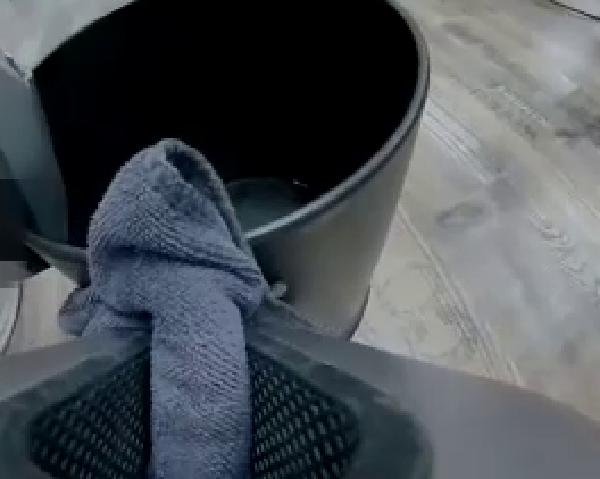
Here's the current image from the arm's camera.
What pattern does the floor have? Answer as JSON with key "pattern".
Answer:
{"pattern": "wood grain"}
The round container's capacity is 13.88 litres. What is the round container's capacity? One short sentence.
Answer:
Its capacity is 13.88 litres.
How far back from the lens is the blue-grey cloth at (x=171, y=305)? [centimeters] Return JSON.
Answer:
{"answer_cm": 8.6}
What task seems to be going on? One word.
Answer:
Placing
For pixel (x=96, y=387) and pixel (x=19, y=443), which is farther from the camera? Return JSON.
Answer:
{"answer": "pixel (x=96, y=387)"}
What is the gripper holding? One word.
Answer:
Cloth
